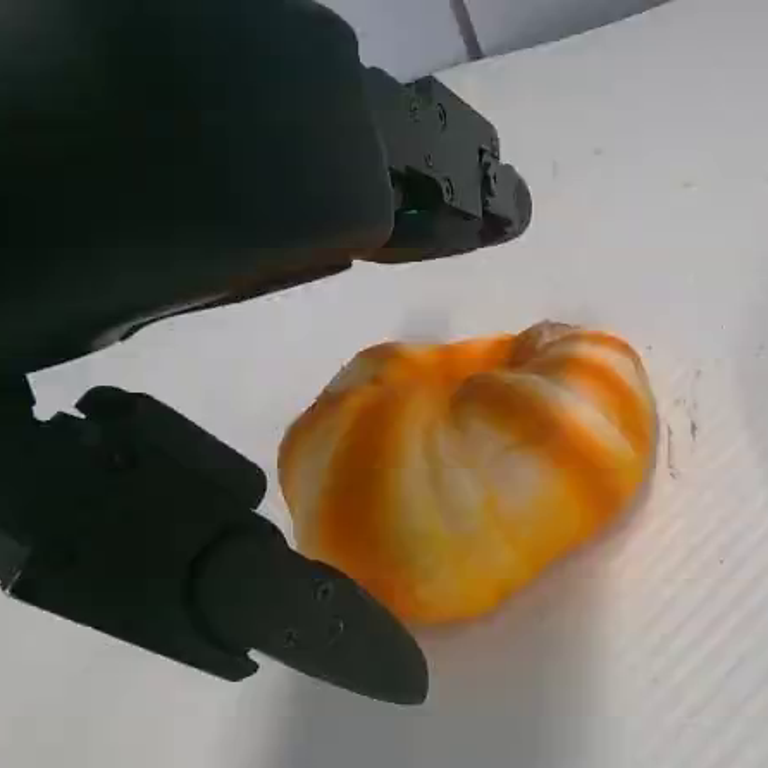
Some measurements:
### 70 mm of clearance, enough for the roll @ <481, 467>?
No

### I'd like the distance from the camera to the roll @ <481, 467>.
0.165 m

